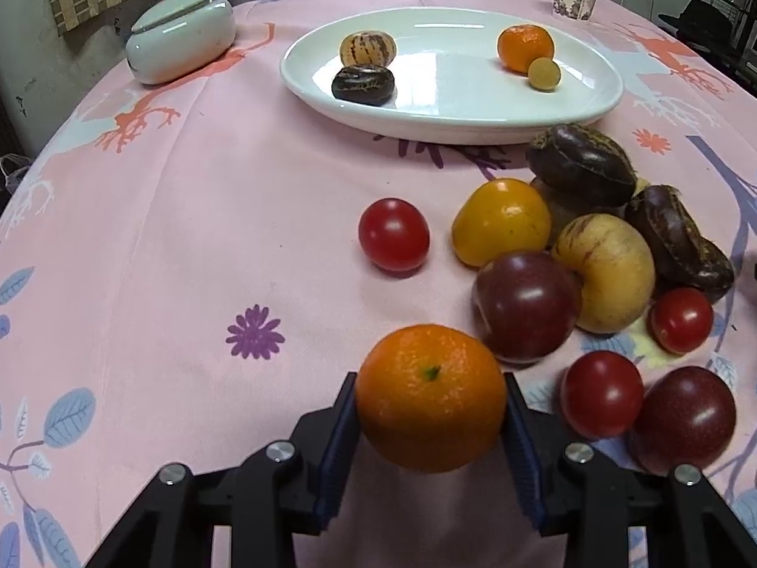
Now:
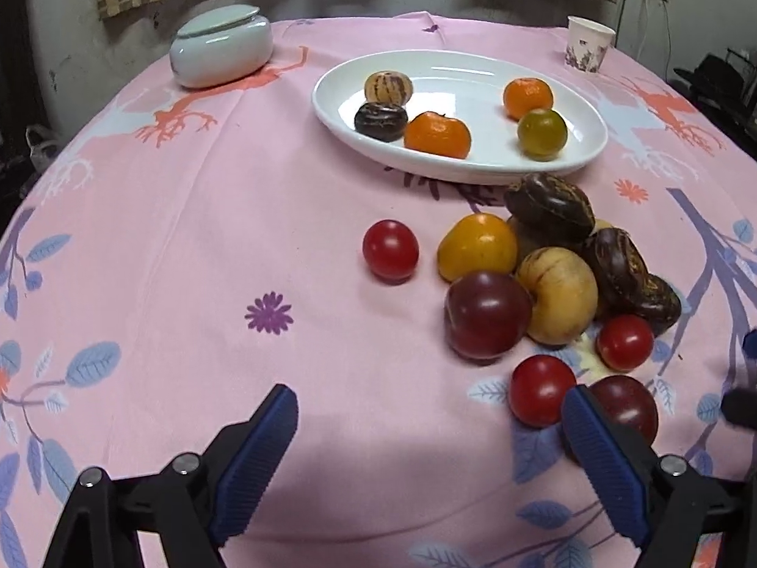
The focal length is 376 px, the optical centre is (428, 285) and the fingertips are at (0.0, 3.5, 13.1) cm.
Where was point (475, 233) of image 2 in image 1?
[499, 204]
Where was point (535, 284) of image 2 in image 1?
[582, 263]
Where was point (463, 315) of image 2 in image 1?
[499, 312]
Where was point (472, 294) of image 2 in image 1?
[509, 283]
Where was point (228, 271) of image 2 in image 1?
[201, 286]
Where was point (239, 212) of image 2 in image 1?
[208, 211]
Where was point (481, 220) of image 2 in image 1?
[503, 188]
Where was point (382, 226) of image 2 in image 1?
[380, 207]
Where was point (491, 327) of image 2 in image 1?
[536, 323]
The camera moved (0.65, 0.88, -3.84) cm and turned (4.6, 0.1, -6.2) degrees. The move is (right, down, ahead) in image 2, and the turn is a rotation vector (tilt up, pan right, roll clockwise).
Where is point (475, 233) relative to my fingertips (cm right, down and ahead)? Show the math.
In image 1: (499, 204)
Lens distortion: small
Without the rotation = (499, 204) rotated by (-4.6, -0.1, 6.2) degrees = (504, 243)
Disparity in x = 504 − 475 = 29 px
Pixels from centre = 504 − 428 = 76 px
Depth = (focal length × move right − pixels from centre × move ahead) ÷ disparity = (376 × 0.65 − 76 × (-3.84)) ÷ 29 = (244.4 − (-291.84)) ÷ 29 = 536.24 ÷ 29 = 18.5 cm
Right of the camera = (x − centre x) × depth ÷ focal length = (475 − 428) × 18.5 ÷ 376 = 2.3 cm
Down from the camera = (y − centre y) × depth ÷ focal length = (233 − 285) × 18.5 ÷ 376 = -2.6 cm
From the fingertips = (right, down, depth) − fingertips = (2.3, -2.6, 18.5) − (0.0, 3.5, 13.1) = (2.3, -6.1, 5.4) cm
If I closed now, would that point be between the fingertips? no
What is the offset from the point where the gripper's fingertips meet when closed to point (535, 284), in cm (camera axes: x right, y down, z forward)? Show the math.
In image 1: (582, 263)
Lens distortion: too large to triangulate
Depth ≈ 16.6 cm
Right of the camera ≈ 4.9 cm
Down from the camera ≈ 0.0 cm
From the fingertips = (right, down, depth) − fingertips = (4.9, 0.0, 16.6) − (0.0, 3.5, 13.1) = (4.9, -3.5, 3.5) cm
If I closed now, would that point be between the fingertips? no
